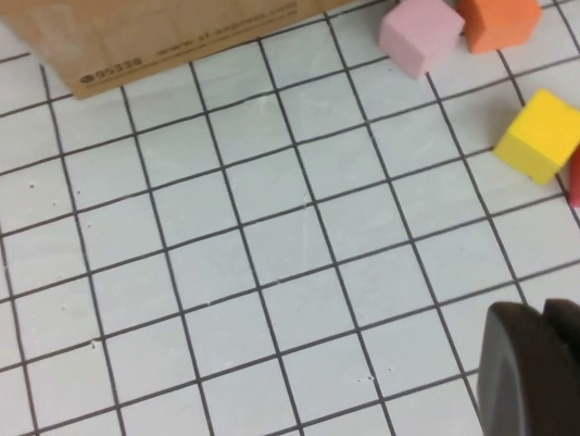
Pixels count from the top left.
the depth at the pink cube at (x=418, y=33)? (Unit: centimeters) 40.1
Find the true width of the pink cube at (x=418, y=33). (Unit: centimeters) 4.6
